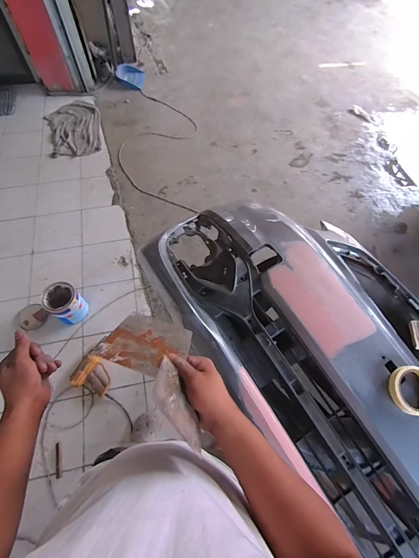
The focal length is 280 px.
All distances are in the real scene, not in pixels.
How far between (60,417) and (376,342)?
143.8 centimetres

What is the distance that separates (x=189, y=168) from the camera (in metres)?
2.22

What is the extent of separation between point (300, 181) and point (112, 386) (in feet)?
6.44

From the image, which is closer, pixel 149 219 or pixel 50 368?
pixel 50 368

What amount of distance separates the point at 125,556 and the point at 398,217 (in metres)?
2.39

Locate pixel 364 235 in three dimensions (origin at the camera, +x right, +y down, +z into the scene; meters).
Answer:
(1.071, -0.300, 1.926)

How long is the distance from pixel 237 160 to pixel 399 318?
191.6cm

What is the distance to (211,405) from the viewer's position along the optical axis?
0.39 m

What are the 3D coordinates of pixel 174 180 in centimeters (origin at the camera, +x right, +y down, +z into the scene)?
(-27.0, -75.4, 214.0)

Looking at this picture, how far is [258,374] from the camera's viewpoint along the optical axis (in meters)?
0.63

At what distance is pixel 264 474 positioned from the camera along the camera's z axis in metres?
0.36

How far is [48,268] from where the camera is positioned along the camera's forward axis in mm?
1778

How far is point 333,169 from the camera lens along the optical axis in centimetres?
227.3

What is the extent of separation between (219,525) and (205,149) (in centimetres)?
250.4

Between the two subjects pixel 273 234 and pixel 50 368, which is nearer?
pixel 50 368

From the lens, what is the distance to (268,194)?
2.16 m

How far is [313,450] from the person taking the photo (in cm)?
59.5

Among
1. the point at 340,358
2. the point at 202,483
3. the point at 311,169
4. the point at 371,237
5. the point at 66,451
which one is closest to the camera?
the point at 202,483

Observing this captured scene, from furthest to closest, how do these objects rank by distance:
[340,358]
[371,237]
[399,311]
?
[371,237] > [399,311] > [340,358]

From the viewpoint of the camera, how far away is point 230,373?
0.60 metres

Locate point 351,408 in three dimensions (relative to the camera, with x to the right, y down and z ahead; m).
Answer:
(0.307, 0.280, 0.603)

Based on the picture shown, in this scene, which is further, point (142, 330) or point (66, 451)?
point (66, 451)

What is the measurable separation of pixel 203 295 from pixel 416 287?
197.9 cm
